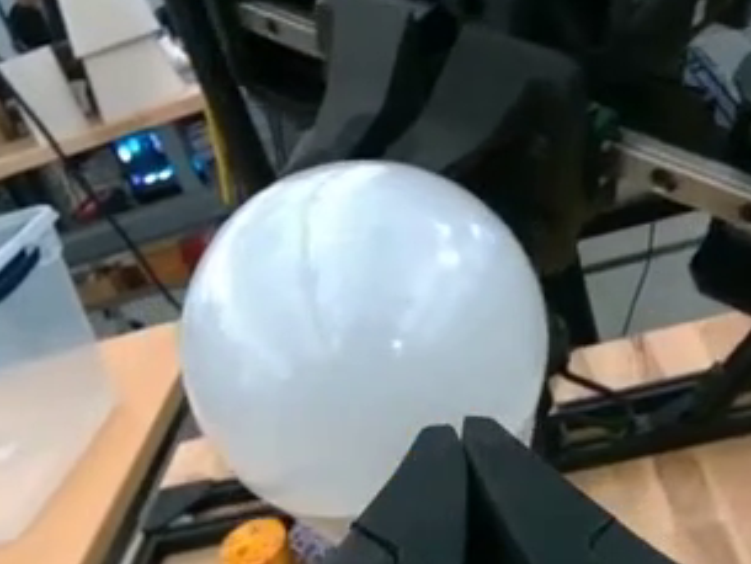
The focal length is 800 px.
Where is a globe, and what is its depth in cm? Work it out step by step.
Position in the image: (363, 338)
Opposite edges: (195, 415), (523, 251)
Apparent size = sqrt((523 - 195)^2 + (415 - 251)^2) = 367 px
Actual size: about 5.7 cm
Depth = focal length * actual size / apparent size = 800 * 5.7 / 367 = 12.4 cm
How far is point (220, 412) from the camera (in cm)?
11.9
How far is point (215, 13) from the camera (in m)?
0.244
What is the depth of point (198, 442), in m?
0.947
